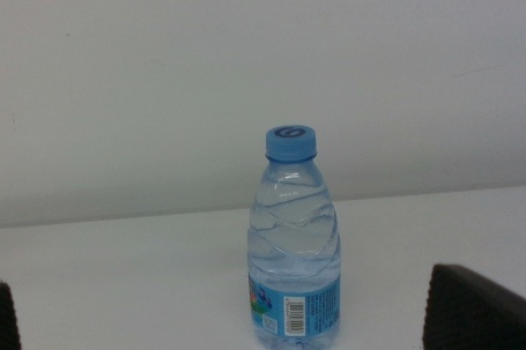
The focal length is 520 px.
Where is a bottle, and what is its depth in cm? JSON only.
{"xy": [294, 255], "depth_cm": 33.2}
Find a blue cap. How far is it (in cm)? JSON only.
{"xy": [289, 139], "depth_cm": 31.2}
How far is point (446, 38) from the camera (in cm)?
57.2
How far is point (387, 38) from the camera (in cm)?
57.3
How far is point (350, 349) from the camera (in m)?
0.381
